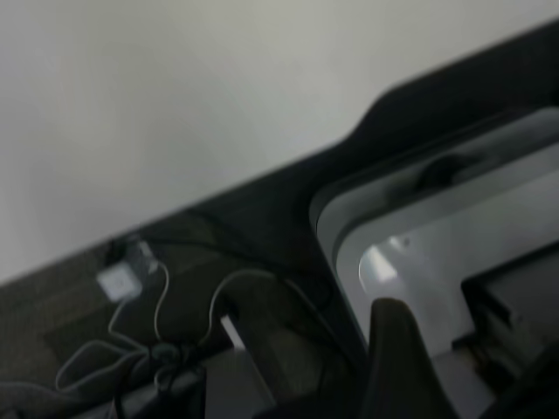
Where along the depth axis is pixel <182, 104>, counting from the camera, in cm? Tell me briefly.
Looks like 43 cm.

Report the point-to-point distance between pixel <93, 98> and pixel <94, 74>. Use cm. Answer in a sentence.
My estimate is 2 cm.

Less than 60 cm between the lens and pixel <123, 144>?
Yes

In the actual world, pixel <229, 161> is how far from pixel <182, 104>, in cm? Tell me briefly.
Straight line: 6 cm.

the depth at pixel <243, 294>, in cm? Tell me briefly.
Somewhere near 158 cm.

From this vantage point, how far off is pixel <93, 98>, in cm? Tell me briefly.
Roughly 42 cm.

Is pixel <94, 74> at less than 76 cm from the camera?
Yes

Please estimate how far pixel <123, 144> lies from pixel <243, 294>. Use cm. Tell me briefly.
About 118 cm, straight-line.

